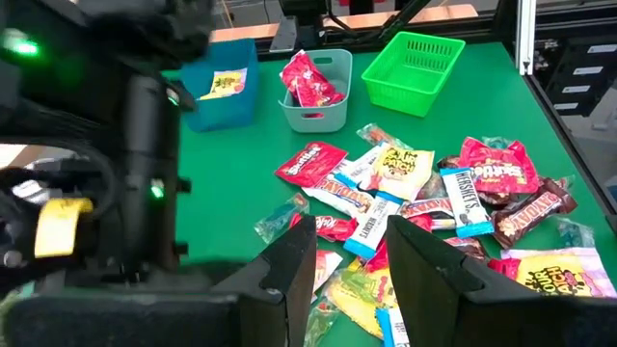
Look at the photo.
How far is pixel 77,281 to pixel 200,184, in inches?
=> 12.1
Camera-wise, pixel 279,165 or pixel 590,29, which is closer?
=> pixel 279,165
Which object lies further away from the lens, pixel 200,184 or pixel 136,51?
=> pixel 200,184
What is the depth value of pixel 120,133, in inches?
=> 6.7
Depth of pixel 77,281 from the viewer, in inches?
=> 5.9
What distance is pixel 98,254 from the camera at, in inches?
=> 6.3
